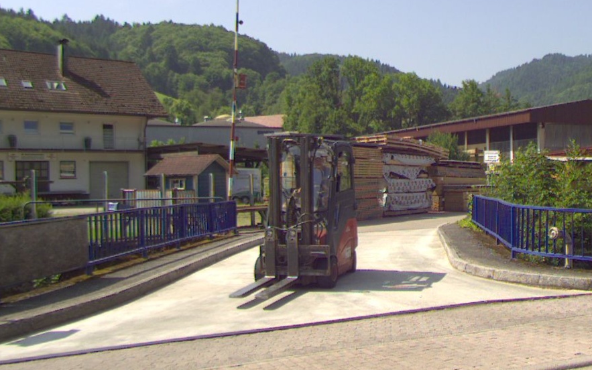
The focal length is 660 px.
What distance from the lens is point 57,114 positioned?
169 ft

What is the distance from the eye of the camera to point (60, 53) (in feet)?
178

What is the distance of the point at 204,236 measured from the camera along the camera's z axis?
53.6 ft

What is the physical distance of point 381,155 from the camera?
2903 centimetres

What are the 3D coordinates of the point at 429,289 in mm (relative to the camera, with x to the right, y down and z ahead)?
(1834, 1389, 8891)

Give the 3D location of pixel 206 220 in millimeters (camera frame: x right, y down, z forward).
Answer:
(-2093, 839, 16618)

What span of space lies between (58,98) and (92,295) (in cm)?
4505

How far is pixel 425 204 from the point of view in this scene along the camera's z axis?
32.7m

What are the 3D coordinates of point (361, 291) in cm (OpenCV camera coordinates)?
(89, 136, 875)

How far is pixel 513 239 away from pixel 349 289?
3.40 m

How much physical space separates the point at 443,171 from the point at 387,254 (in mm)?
24977

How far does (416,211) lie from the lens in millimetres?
29045

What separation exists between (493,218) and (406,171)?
58.6 feet

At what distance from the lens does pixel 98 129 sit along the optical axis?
174ft

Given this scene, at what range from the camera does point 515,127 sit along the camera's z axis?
70857 mm

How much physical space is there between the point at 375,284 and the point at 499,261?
233 centimetres

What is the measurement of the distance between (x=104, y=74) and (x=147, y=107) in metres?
5.29

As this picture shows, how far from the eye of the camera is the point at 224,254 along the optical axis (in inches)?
529

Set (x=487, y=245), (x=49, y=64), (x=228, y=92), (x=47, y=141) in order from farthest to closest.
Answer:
1. (x=49, y=64)
2. (x=47, y=141)
3. (x=228, y=92)
4. (x=487, y=245)

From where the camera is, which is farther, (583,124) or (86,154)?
(583,124)

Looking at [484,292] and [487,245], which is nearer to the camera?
[484,292]

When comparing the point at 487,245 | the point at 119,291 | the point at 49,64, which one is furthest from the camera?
the point at 49,64

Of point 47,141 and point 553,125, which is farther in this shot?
point 553,125
